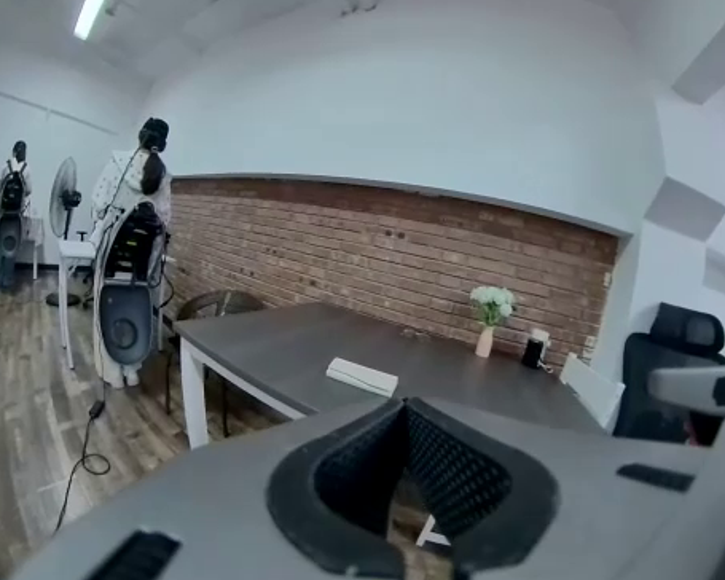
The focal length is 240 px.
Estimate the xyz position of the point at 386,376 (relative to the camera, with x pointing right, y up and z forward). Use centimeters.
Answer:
(5.2, -20.2, 54.2)

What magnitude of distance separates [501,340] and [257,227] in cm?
159.3

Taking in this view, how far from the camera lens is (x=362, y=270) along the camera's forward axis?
1240 mm

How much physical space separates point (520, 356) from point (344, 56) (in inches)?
76.31

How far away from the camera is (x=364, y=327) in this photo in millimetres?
1008

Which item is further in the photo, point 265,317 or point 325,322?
point 325,322

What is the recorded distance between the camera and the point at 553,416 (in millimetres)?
464

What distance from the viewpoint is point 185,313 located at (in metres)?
1.26

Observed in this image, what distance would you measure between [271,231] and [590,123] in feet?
5.97

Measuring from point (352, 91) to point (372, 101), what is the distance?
15.7cm

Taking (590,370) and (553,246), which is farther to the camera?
(553,246)

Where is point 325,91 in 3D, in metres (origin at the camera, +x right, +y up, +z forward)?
(-0.251, 1.153, 1.164)

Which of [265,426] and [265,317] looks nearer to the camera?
[265,317]

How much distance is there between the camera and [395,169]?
3.334ft

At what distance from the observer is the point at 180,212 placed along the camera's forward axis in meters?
2.00

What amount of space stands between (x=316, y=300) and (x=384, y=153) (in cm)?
85.2

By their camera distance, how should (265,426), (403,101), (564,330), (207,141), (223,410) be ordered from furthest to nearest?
(207,141), (265,426), (223,410), (403,101), (564,330)

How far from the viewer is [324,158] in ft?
3.85

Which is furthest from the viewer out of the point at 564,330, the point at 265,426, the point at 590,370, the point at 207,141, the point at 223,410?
the point at 207,141

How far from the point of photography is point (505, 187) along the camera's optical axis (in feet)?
2.70

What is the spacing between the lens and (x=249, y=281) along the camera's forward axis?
5.191 ft

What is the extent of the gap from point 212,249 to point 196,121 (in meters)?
1.26

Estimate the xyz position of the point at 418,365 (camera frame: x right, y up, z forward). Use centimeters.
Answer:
(16.8, -23.7, 71.5)
